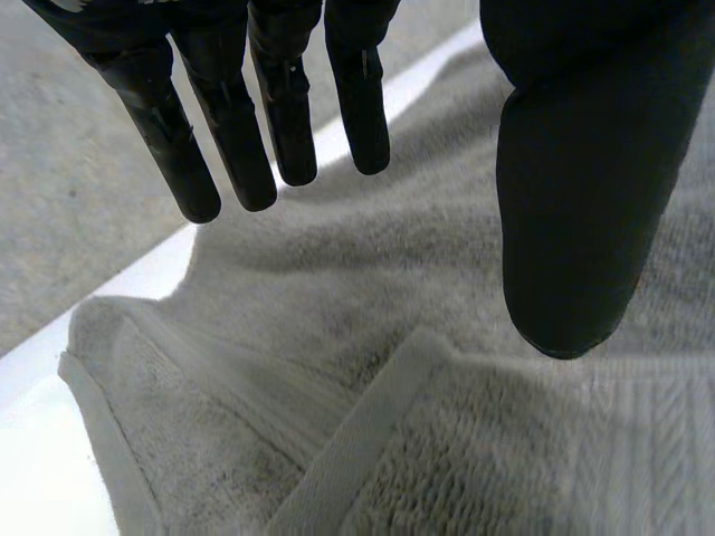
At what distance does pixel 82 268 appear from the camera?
505 mm

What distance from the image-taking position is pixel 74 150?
480mm

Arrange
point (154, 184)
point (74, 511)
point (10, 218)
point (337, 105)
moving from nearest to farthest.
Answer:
point (74, 511) → point (10, 218) → point (154, 184) → point (337, 105)

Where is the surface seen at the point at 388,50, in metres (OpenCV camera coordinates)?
(0.047, -0.350, 0.690)

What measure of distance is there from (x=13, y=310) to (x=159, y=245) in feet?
0.540

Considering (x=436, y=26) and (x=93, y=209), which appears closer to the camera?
(x=93, y=209)

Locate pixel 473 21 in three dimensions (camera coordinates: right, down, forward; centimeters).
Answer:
(20.5, -44.9, 78.0)

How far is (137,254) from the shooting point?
53.6 cm

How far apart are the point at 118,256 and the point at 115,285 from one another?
0.048 metres

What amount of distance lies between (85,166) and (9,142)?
0.068 meters

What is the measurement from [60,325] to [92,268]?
76mm

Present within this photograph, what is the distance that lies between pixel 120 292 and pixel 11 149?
0.182 meters

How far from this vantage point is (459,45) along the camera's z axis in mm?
710

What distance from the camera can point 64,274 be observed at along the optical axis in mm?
495

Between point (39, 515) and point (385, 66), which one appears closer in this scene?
point (39, 515)

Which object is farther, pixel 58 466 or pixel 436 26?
pixel 436 26

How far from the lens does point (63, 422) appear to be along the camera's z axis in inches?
11.25

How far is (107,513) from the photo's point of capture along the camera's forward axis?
188mm

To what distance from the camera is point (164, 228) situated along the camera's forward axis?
54.8cm

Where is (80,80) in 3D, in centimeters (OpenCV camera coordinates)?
(-30.1, -20.7, 47.2)

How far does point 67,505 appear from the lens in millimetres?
214

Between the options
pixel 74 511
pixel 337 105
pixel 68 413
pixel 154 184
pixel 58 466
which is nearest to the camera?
pixel 74 511

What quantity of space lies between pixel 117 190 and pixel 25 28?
0.175m
